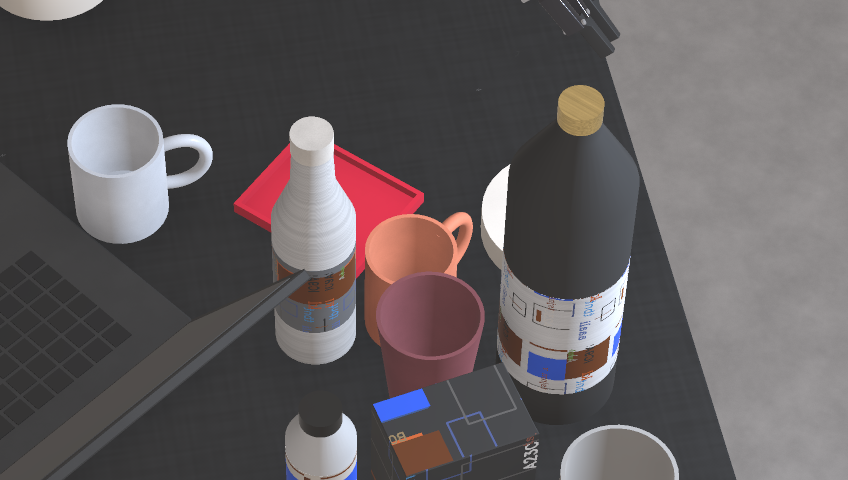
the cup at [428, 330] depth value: 2.01 m
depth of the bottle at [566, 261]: 1.87 m
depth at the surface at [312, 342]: 2.03 m
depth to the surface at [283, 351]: 2.06 m
